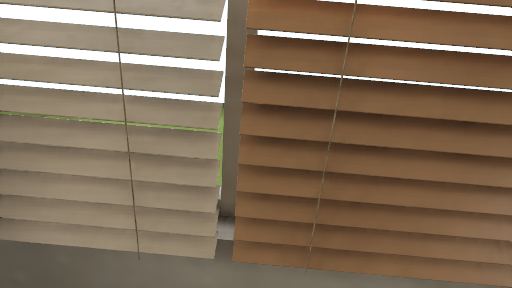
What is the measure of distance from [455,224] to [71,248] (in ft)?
2.288

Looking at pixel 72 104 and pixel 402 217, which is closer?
pixel 72 104

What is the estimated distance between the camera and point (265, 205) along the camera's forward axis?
480 mm

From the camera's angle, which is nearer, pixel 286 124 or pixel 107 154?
pixel 286 124

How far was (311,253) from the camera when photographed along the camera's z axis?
51.6cm

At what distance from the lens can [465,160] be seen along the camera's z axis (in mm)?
445

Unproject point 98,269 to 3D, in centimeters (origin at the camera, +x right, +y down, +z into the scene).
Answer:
(-32.1, 25.6, 60.6)

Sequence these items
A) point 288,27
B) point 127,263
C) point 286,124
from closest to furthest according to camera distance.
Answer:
point 288,27
point 286,124
point 127,263

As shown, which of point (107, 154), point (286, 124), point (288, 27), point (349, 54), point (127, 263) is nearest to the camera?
point (288, 27)

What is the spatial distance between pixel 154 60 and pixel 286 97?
9.205 feet

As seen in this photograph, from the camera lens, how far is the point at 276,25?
1.206 feet

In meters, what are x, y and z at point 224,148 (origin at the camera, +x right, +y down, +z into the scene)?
(-0.060, 0.009, 0.567)

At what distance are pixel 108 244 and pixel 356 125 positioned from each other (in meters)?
0.453

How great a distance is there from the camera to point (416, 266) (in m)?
0.512

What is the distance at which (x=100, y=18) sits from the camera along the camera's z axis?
277.7cm

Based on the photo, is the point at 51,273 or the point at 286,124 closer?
the point at 286,124

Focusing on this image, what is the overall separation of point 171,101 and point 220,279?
378 mm

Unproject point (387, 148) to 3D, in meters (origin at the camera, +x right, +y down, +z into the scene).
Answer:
(0.198, 0.007, 0.449)

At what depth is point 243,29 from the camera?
48.4 centimetres

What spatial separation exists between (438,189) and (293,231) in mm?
236

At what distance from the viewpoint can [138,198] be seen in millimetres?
477

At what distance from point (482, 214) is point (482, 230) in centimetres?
2.6

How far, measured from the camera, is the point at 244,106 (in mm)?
433
